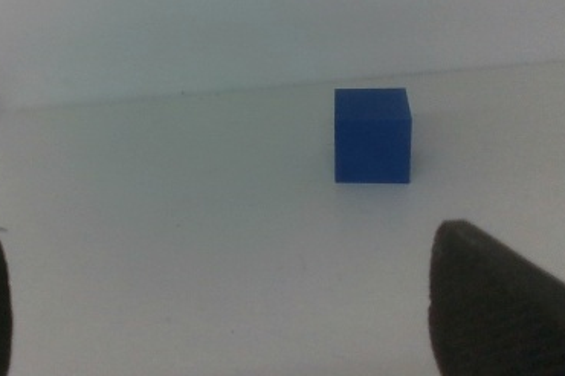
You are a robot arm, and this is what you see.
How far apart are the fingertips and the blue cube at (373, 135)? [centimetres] 37 cm
